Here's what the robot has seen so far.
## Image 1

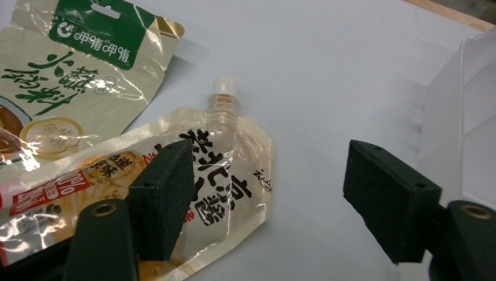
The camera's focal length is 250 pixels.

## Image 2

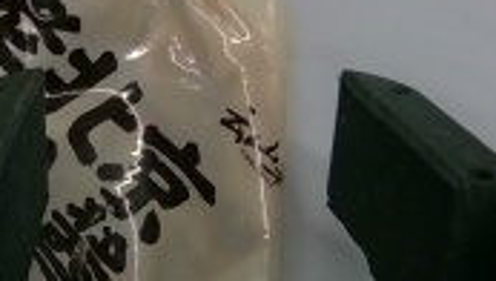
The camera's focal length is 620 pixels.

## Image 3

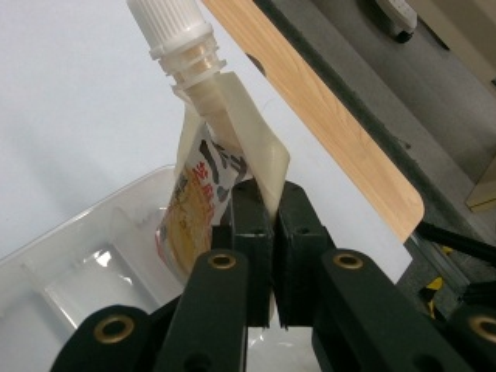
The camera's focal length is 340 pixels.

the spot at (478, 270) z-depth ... 1.229 meters
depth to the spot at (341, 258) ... 0.074 meters
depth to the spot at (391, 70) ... 1.512 meters
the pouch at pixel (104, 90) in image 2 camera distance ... 0.116 meters
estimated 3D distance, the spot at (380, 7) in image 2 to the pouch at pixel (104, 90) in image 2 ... 0.064 meters
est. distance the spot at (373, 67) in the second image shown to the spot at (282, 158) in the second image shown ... 0.030 meters
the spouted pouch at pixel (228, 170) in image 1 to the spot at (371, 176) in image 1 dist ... 0.095 meters
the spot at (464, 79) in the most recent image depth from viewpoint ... 1.728 meters
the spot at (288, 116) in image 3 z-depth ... 0.334 meters
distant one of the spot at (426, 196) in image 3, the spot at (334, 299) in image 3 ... the spot at (426, 196) in image 3
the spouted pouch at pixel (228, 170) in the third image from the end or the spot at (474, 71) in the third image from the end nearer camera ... the spouted pouch at pixel (228, 170) in the third image from the end
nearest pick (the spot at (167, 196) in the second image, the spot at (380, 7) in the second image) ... the spot at (167, 196) in the second image
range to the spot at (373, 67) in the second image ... 0.135 meters
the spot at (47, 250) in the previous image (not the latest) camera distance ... 0.102 meters
